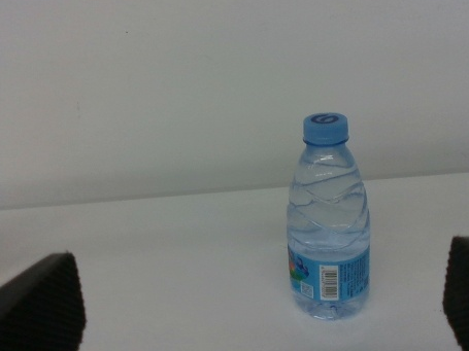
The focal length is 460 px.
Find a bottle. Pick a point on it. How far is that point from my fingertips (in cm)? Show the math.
Where the fingertips would meet: at (268, 293), depth ≈ 11.9 cm
Bottle: at (328, 225), depth ≈ 33.2 cm
Ahead = object depth − fingertip depth = 33.2 − 11.9 = 21.3 cm
Right of the fingertips ≈ 5.5 cm
Down from the fingertips ≈ 0.9 cm
Total distance = √(ahead² + right² + down²) = √(21.3² + 5.5² + 0.9²) = 22.0 cm
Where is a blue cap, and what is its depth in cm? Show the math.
Location: (324, 125)
Edges: (303, 129), (347, 129)
Span in pixels = 347 − 303 = 44 px
Real span ≈ 3.0 cm
Depth = focal length × real span ÷ span in pixels = 460 × 3.0 ÷ 44 = 31.4 cm
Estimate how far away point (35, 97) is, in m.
0.610
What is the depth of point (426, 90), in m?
0.603
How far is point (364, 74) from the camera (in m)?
0.594
